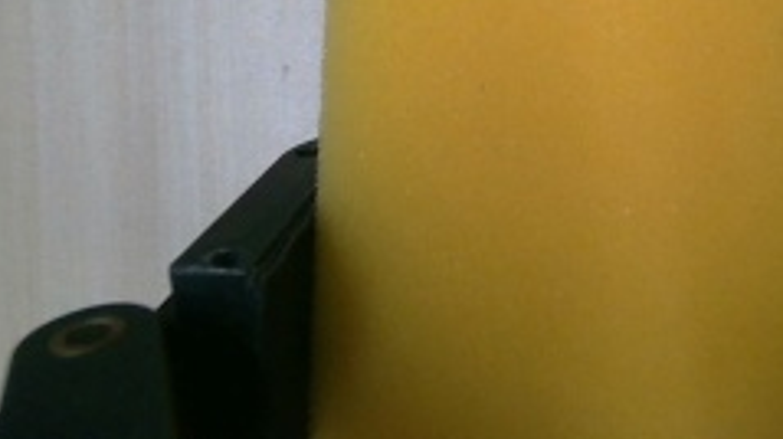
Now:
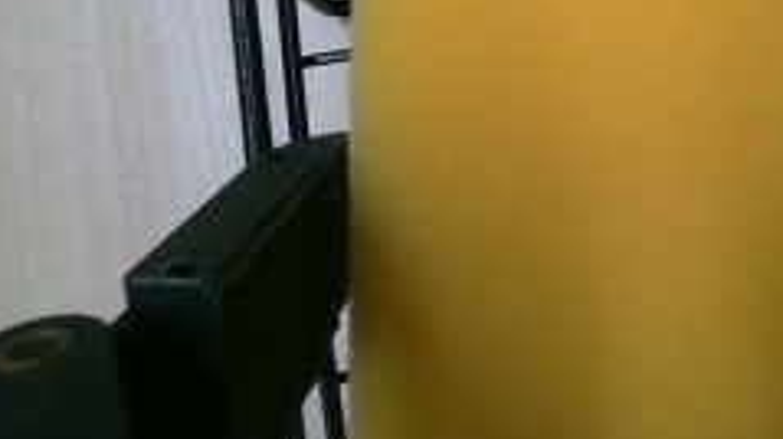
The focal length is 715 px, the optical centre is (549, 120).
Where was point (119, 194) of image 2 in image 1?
hidden
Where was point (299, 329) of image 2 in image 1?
on the gripper
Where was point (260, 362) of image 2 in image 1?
on the gripper
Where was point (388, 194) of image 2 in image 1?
moved
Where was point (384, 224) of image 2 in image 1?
moved
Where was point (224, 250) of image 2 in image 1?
on the gripper
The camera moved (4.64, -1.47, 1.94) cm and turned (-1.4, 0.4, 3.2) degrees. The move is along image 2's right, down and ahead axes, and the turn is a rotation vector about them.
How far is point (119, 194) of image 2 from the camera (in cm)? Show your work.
Same point in image 1: hidden, so can't triangulate
Depth ≈ 15.5 cm
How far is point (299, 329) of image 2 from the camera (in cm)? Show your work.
Same point in image 1: it moves with the camera, so can't triangulate
Depth ≈ 7.5 cm
